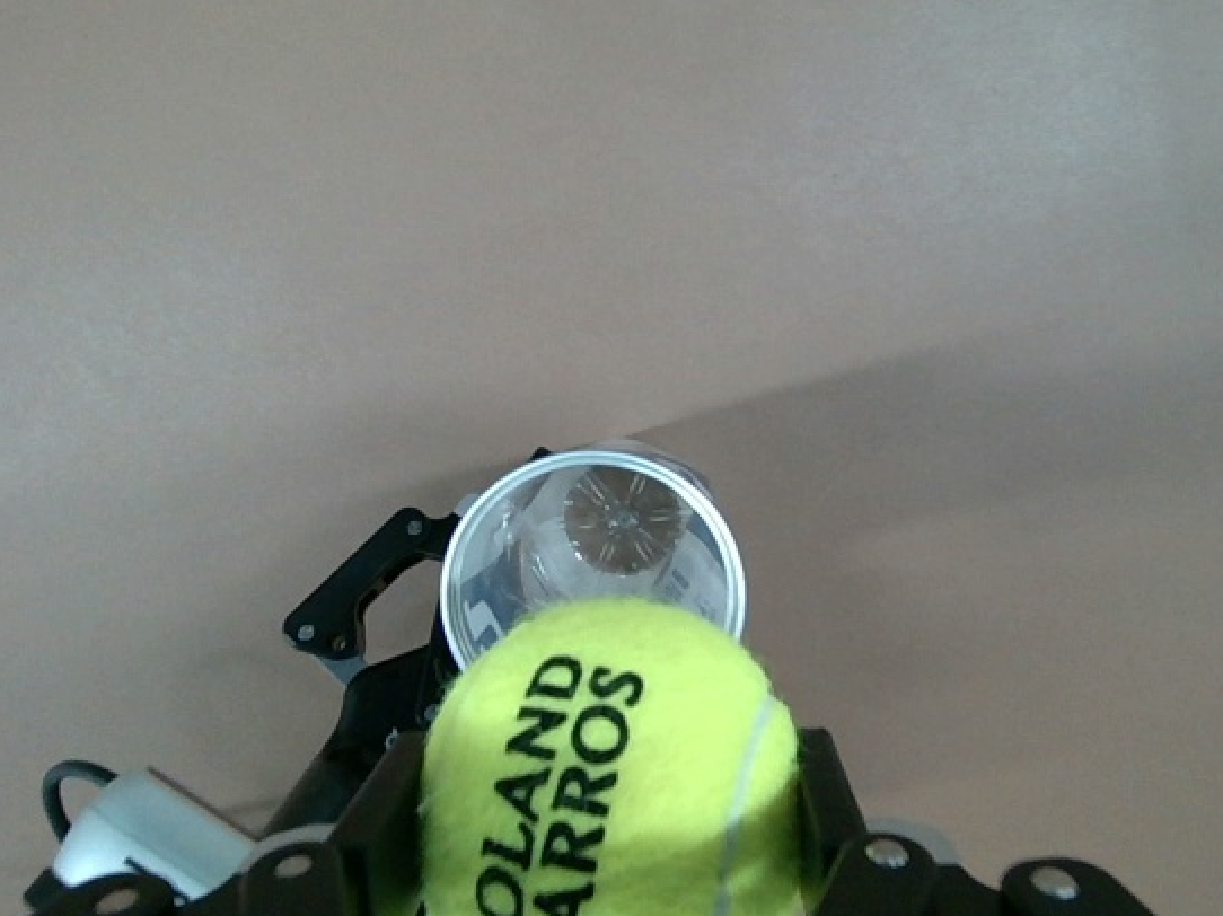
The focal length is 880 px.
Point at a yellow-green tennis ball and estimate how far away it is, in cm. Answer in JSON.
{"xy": [608, 804], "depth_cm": 11.7}
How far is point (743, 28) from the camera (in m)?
0.39
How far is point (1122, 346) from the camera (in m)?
0.41
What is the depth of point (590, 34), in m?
0.39
